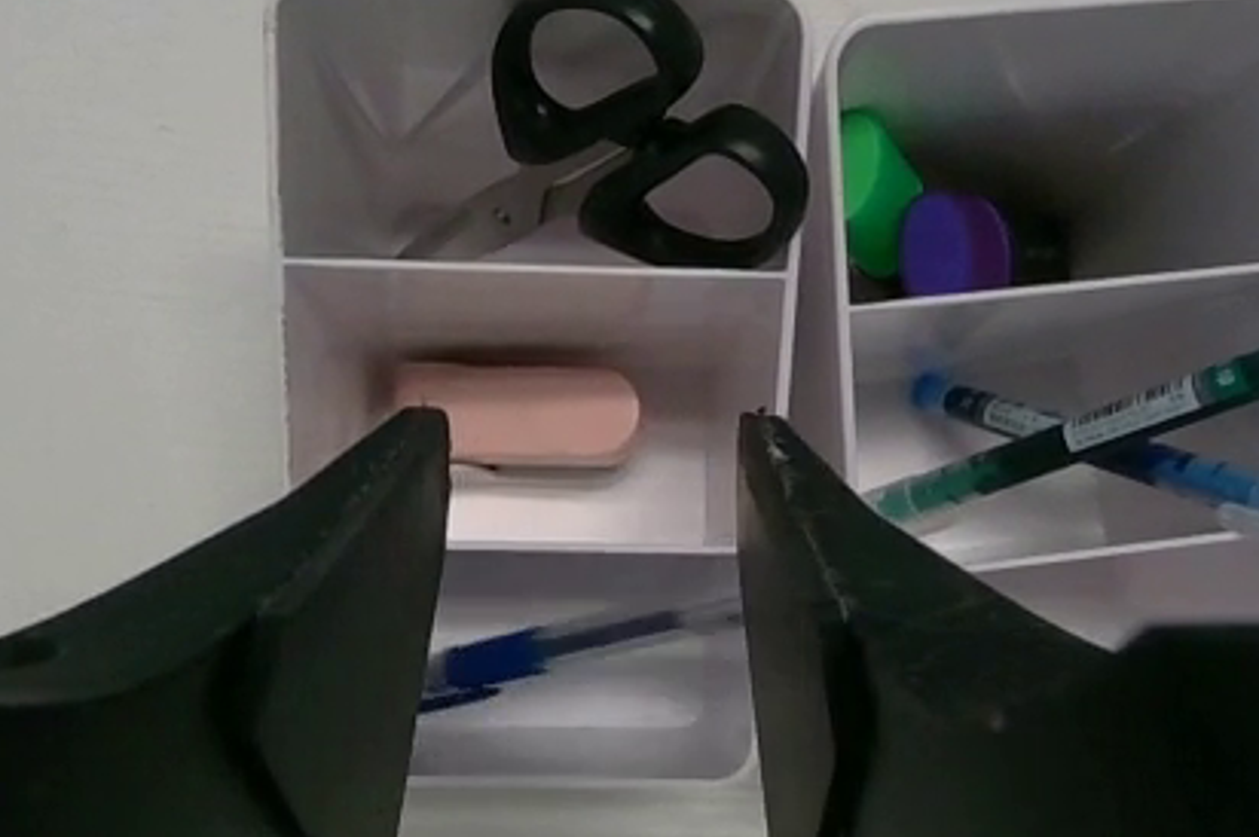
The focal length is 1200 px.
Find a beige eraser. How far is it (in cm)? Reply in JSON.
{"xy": [514, 413], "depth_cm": 28.8}
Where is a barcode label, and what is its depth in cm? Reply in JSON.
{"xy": [1165, 401], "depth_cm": 24.2}
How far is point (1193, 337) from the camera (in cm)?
25.0
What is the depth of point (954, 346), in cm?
27.2
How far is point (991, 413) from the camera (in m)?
0.297
